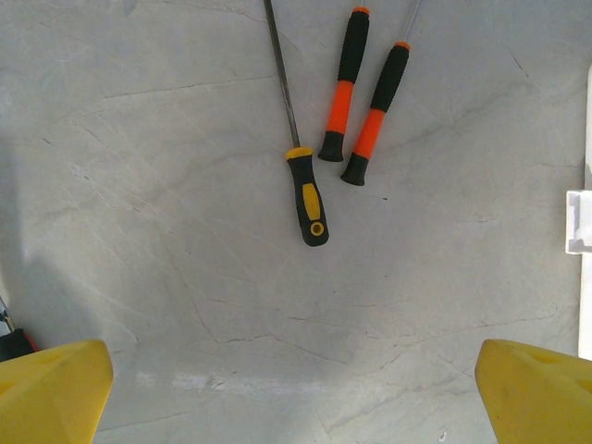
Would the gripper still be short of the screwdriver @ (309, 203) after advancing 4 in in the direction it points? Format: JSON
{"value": true}
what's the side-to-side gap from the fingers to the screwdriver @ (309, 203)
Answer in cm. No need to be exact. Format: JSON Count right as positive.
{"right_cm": 1}
